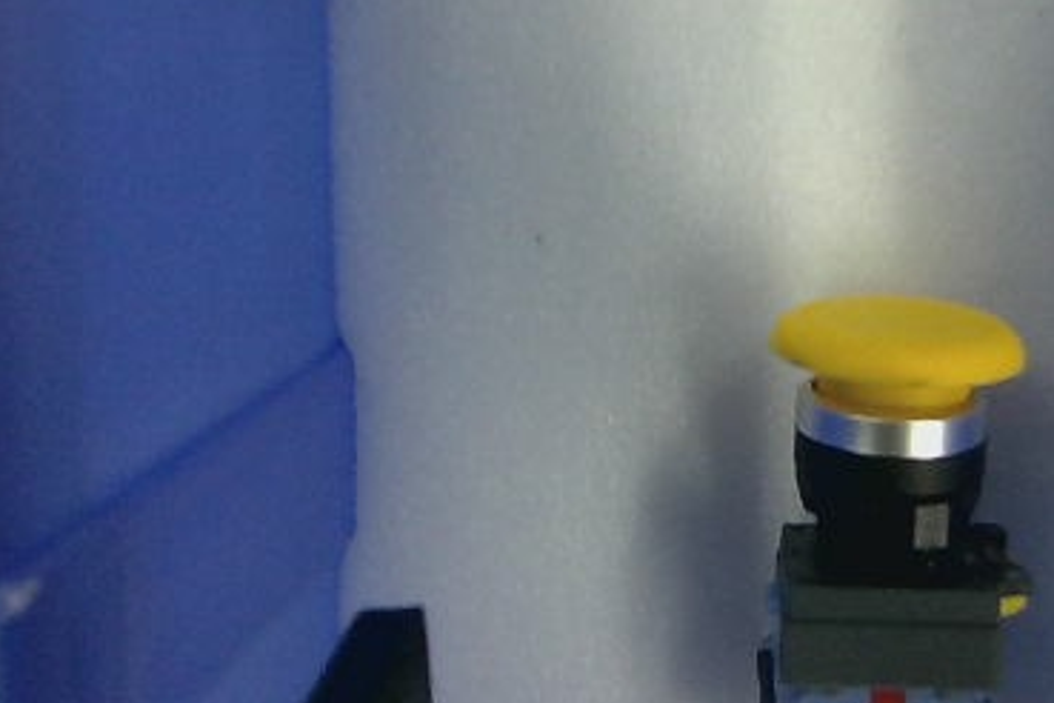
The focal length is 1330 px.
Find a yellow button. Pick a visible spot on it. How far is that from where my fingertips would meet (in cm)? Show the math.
Where the fingertips would meet: pixel (826, 632), depth: about 16.0 cm
Yellow button: pixel (889, 355), depth: about 20.1 cm
Ahead = object depth - fingertip depth = 20.1 - 16.0 = 4.1 cm
Right of the fingertips: about 1.3 cm
Down from the fingertips: about -2.7 cm
Total distance = sqrt(ahead^2 + right^2 + down^2) = sqrt(4.1^2 + 1.3^2 + (-2.7)^2) = 5.1 cm
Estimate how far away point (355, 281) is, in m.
0.225
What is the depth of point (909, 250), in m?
0.225
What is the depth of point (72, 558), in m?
0.137
